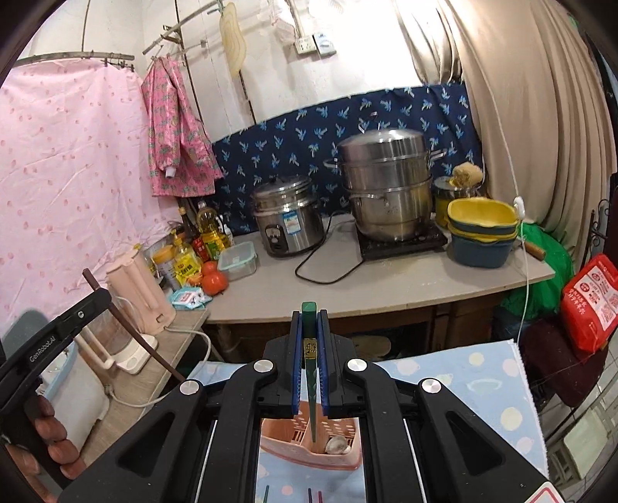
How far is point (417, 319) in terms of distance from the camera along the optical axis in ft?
2.309

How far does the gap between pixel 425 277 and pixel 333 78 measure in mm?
937

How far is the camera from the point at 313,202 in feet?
2.771

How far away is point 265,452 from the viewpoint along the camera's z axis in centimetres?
32.2

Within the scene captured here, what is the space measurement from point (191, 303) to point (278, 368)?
0.745 meters

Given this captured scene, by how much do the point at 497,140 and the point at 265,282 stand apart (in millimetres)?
1027

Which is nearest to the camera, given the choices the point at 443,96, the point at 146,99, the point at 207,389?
the point at 207,389

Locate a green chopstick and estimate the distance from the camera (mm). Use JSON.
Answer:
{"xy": [310, 321], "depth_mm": 116}

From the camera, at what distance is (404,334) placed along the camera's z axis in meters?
1.006

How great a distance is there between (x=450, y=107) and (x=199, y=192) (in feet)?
3.876

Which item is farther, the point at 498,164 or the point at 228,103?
the point at 228,103

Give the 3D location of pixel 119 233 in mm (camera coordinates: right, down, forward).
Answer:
(-767, -105, 730)

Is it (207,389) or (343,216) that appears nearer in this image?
(207,389)

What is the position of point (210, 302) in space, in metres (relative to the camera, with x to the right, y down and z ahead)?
(-0.342, 0.145, 0.760)

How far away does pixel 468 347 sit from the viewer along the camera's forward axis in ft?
1.311

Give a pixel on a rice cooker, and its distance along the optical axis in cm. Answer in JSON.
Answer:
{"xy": [290, 220], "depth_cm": 81.6}

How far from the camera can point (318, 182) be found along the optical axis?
103.6 centimetres

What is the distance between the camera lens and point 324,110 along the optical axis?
847 millimetres

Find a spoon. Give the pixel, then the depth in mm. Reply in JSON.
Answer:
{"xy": [337, 445], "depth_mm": 263}

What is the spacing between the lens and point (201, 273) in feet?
2.824
